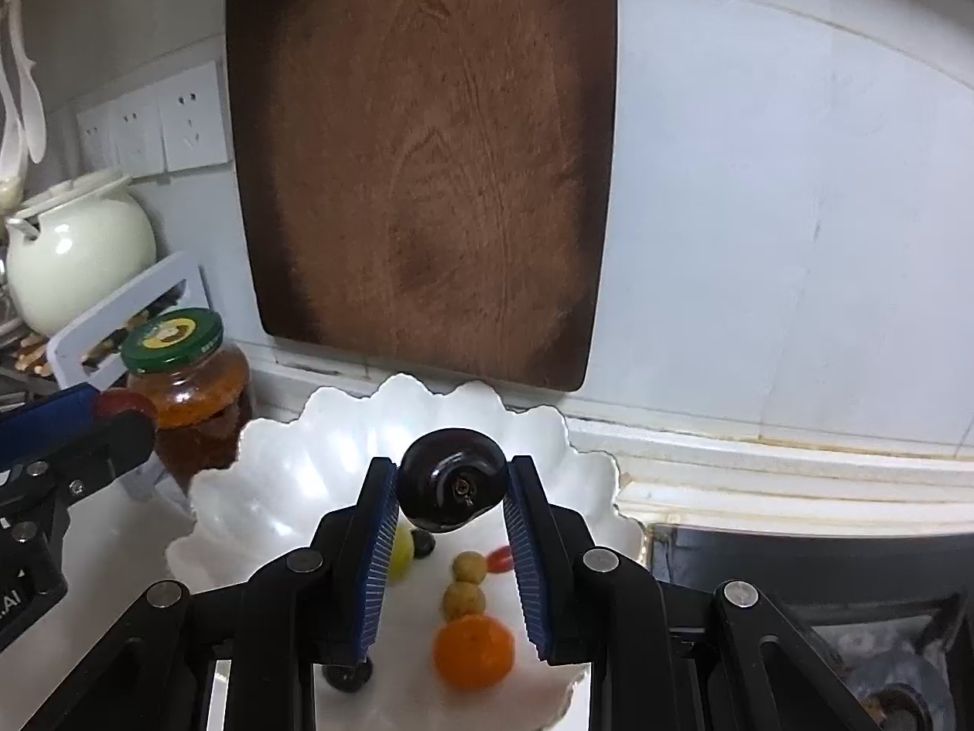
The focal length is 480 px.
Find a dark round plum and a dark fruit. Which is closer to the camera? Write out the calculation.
Dark round plum: at (453, 489), depth: about 11.2 cm
Dark fruit: at (346, 675), depth: about 20.9 cm
Comparison: 11.2 < 20.9
Answer: dark round plum
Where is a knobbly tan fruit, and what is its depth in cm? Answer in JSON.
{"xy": [464, 588], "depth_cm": 26.0}
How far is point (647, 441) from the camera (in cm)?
34.6
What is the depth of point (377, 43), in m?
0.247
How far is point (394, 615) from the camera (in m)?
0.264
